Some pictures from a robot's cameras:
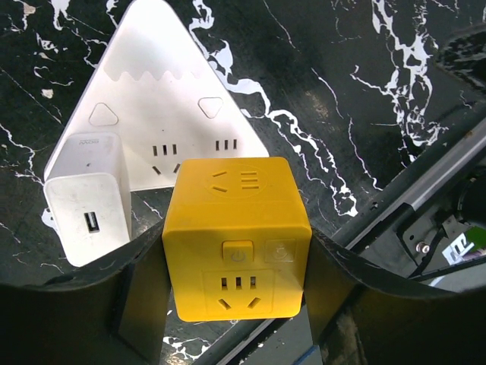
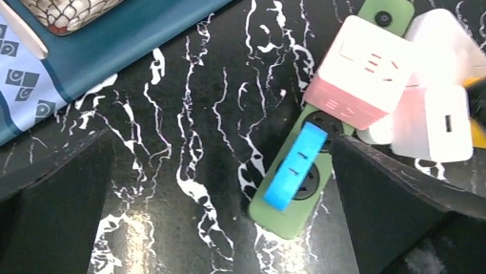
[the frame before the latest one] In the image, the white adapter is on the left.
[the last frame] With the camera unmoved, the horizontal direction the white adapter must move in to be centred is left.
